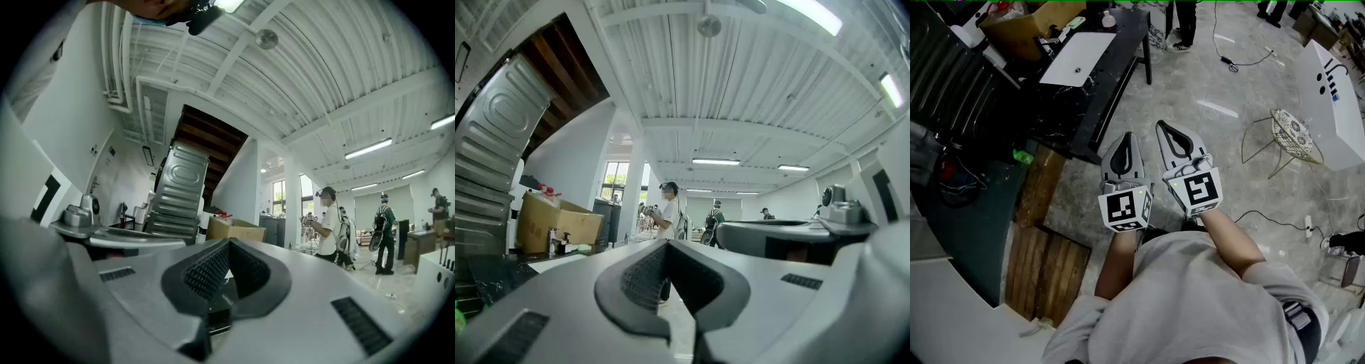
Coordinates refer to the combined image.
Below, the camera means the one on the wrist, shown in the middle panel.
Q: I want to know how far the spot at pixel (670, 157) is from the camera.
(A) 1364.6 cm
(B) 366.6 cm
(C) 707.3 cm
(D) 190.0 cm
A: B
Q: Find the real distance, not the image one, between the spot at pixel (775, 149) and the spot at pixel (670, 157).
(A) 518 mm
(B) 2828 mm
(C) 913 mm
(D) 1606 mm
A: B
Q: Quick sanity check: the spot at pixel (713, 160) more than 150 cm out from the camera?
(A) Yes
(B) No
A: A
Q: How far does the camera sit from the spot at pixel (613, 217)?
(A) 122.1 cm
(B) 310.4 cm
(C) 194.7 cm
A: C
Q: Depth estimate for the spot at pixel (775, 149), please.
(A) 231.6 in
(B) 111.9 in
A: B
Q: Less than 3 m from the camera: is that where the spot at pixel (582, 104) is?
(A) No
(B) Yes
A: B
